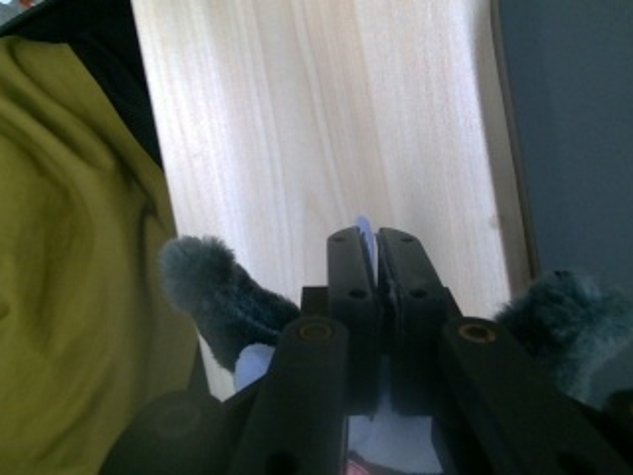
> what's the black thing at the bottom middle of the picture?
a pair of gripper jaws
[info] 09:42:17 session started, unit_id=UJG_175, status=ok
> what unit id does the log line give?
UJG_175
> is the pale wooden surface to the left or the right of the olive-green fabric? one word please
right
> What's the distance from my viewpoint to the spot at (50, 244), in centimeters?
27.7
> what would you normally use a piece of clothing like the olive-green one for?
it's worn to cover the body and keep warm.
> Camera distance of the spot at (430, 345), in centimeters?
7.9
